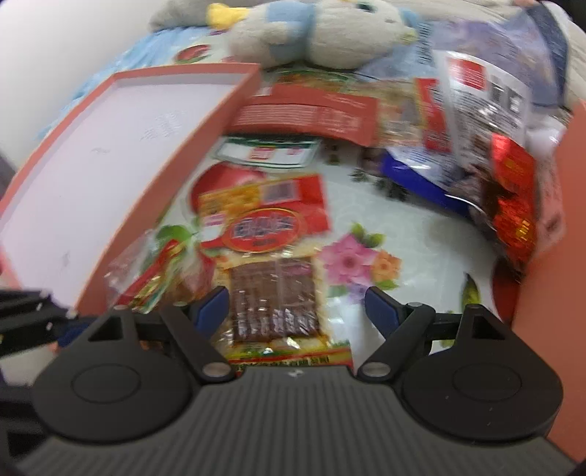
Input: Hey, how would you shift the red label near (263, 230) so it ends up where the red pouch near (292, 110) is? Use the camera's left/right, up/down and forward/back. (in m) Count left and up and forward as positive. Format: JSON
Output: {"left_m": -0.020, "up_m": 0.105, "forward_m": 0.027}
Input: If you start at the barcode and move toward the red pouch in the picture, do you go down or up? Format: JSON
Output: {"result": "up"}
